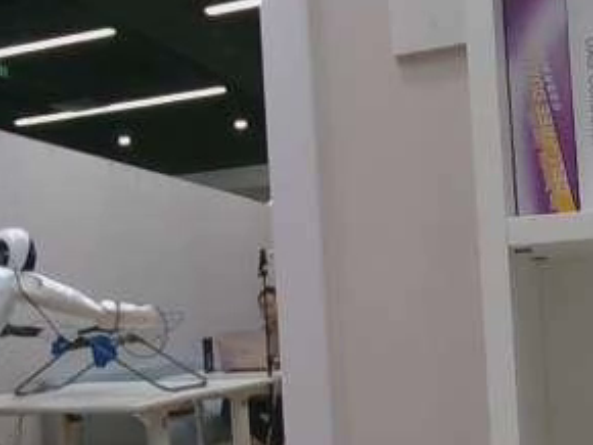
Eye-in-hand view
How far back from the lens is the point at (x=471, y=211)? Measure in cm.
76.1 cm, roughly.

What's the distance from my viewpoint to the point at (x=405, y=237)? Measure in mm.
Close to 778 mm.

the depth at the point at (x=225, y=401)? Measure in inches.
It's roughly 200.5 in from the lens.

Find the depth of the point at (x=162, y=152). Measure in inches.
Roughly 285.7 in from the viewpoint.

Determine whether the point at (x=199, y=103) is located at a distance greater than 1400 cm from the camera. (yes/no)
No.

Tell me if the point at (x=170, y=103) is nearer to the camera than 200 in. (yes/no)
No.

